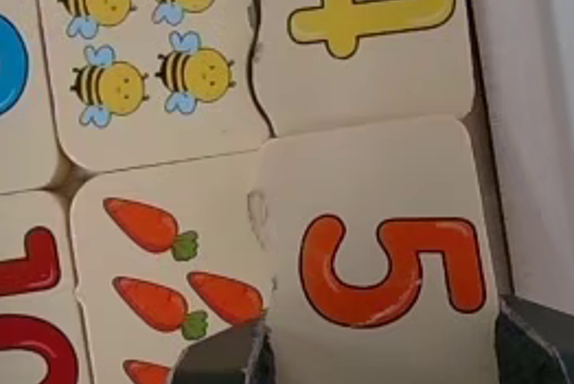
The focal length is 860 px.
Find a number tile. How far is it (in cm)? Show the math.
Location: (380, 314)
Endpoints: (278, 283), (488, 256)
Apparent size = √((488 - 278)² + (283 - 256)²) = 212 px
Real size ≈ 2.4 cm
Distance from the camera = focal length × real size / apparent size = 860 × 2.4 / 212 = 9.7 cm
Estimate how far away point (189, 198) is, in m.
0.113
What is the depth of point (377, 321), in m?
0.098
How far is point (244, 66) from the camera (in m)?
0.111
